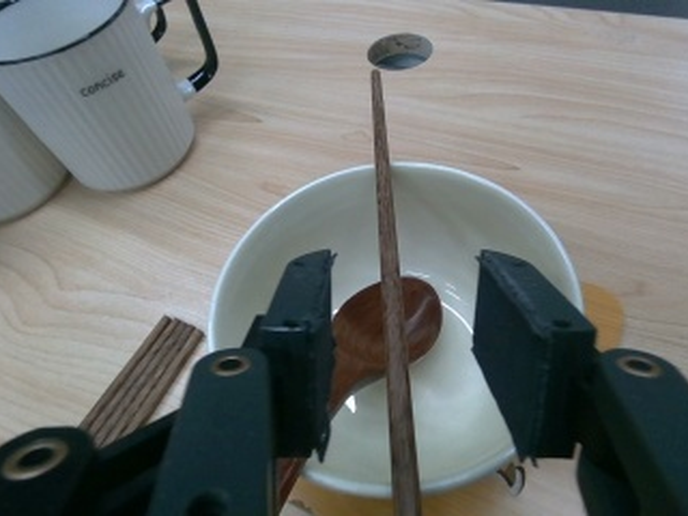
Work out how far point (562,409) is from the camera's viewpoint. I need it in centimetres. about 7.4 centimetres
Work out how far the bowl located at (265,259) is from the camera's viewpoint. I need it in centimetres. about 18.2 centimetres
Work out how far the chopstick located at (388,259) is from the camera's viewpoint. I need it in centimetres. about 14.6 centimetres
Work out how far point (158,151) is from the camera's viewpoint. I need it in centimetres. about 29.2 centimetres
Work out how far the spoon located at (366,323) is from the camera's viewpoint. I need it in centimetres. about 18.6 centimetres
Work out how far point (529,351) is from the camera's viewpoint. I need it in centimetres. about 7.6 centimetres
